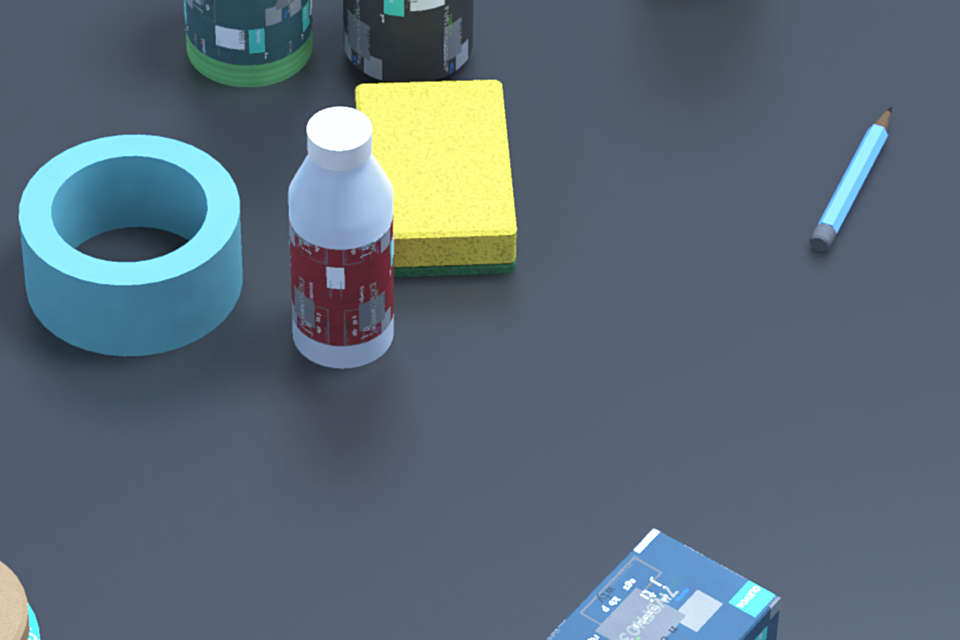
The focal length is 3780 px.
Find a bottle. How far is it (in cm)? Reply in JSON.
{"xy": [341, 244], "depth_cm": 176.4}
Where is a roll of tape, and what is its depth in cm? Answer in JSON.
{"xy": [131, 291], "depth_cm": 179.6}
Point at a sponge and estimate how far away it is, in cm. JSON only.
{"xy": [445, 175], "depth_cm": 187.8}
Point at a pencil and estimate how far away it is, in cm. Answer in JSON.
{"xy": [850, 184], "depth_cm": 190.5}
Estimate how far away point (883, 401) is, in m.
1.811
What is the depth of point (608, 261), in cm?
187.8
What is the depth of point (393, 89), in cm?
192.3
